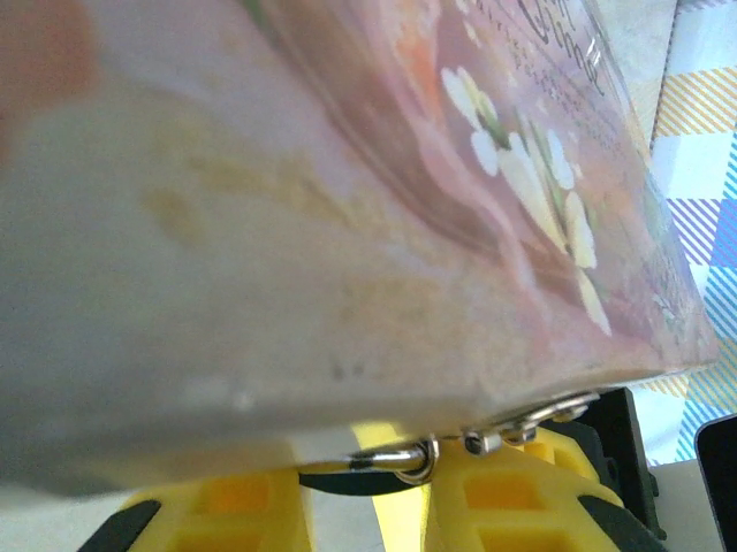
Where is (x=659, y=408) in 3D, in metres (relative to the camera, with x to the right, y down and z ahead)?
(0.395, 0.175, 0.594)

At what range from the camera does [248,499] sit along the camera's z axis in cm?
7.1

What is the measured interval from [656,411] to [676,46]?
0.507 meters

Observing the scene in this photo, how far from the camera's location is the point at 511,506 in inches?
2.82

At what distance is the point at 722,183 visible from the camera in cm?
57.7

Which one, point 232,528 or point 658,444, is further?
point 658,444

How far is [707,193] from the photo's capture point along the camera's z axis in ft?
1.924

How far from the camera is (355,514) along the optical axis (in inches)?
9.98

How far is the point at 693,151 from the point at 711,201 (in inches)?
2.93

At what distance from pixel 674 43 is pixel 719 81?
87 mm

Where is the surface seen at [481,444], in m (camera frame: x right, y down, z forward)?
(0.021, 0.029, 0.078)

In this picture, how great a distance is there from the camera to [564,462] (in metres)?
0.129

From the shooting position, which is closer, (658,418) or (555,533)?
(555,533)

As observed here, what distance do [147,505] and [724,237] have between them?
27.99 inches

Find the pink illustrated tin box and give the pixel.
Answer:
(346,230)

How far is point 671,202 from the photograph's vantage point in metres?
0.612

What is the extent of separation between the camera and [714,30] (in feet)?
1.974
